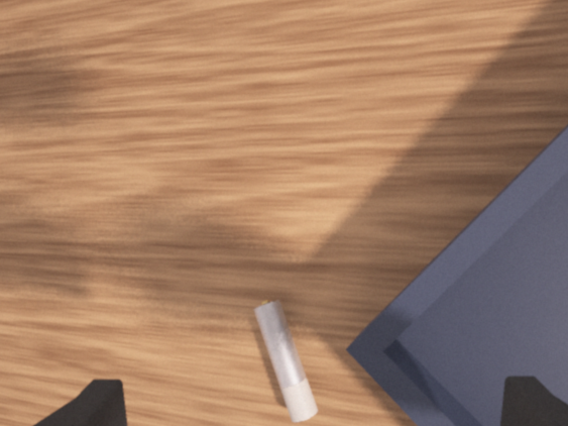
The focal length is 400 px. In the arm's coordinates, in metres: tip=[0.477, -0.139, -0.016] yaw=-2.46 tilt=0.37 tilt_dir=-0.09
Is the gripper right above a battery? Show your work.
Battery: pixel (286, 360)
Where the gripper would land: (350, 358)
Error right in the image ≈ -0.022 m
Error up in the image ≈ 0.000 m
Image right, in the arm's axes = (cos(yaw), sin(yaw)) = (cos(-2.46), sin(-2.46)) = (-0.777, -0.630)
Image up, in the arm's axes = (-sin(yaw), cos(yaw)) = (0.630, -0.777)
Move = error right * image right + error up * image up = -0.022 * (-0.777, -0.630) + 0.000 * (0.630, -0.777) = (0.017, 0.014) m
Goal = tip + move = (0.477, -0.139) + (0.017, 0.014) = (0.494, -0.125) m
Length of the move = sqrt(0.017^2 + 0.014^2) = 0.022 m
Lined up (within 0.02 m)? 0.022 >= 0.02, so no
